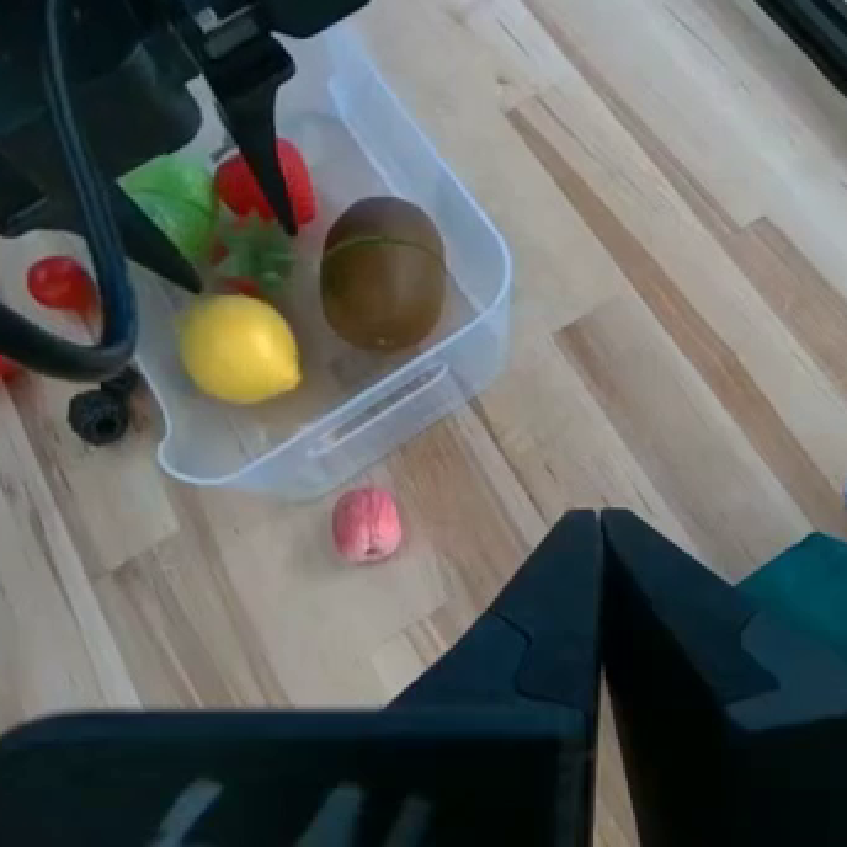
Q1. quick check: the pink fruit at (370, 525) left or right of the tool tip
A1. The pink fruit at (370, 525)? left.

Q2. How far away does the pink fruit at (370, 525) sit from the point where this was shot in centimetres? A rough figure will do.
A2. That's 33 cm.

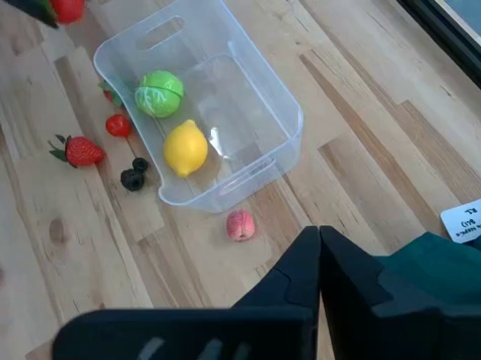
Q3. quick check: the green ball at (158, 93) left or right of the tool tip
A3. The green ball at (158, 93)? left.

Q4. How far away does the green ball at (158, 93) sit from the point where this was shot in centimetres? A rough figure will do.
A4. That's 36 cm.

